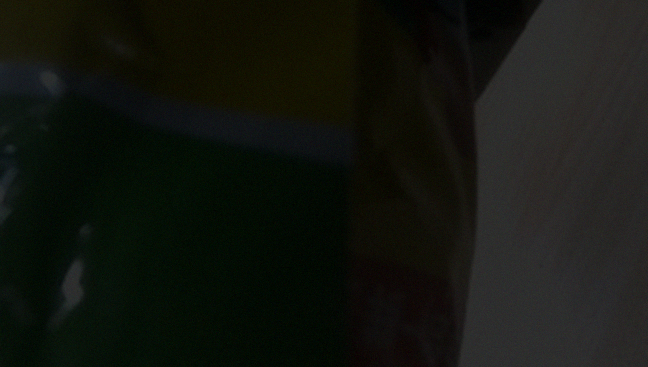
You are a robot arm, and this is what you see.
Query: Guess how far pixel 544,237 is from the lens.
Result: It's about 27.2 cm away.
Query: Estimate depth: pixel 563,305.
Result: Somewhere near 24.1 cm.
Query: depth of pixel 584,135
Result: Looks like 27.9 cm.
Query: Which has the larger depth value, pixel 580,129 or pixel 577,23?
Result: I think pixel 577,23.
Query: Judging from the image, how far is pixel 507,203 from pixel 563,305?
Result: The distance is about 7.7 cm.
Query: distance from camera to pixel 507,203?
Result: Somewhere near 30.9 cm.
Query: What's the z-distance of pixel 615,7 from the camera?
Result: 30.2 cm.
